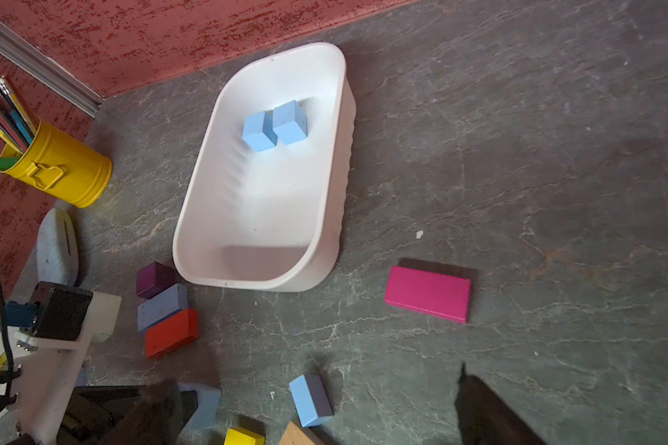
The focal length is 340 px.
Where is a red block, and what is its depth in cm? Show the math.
Position in the image: (173, 332)
Edge pixels: (146, 347), (198, 320)
Size in pixels = sqrt((198 - 146)^2 + (347 - 320)^2) = 59 px
Physical size ≈ 6.5 cm
Distance = focal length * physical size / size in pixels = 340 * 6.5 / 59 = 37.5 cm
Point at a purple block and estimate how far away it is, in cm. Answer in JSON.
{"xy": [156, 277], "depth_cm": 38.3}
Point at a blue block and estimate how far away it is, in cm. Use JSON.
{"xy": [315, 412], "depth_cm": 24.8}
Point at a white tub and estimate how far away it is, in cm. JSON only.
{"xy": [257, 231], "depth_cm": 37.4}
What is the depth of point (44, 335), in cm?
21.3
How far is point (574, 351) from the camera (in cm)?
21.9
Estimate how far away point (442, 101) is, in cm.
33.8
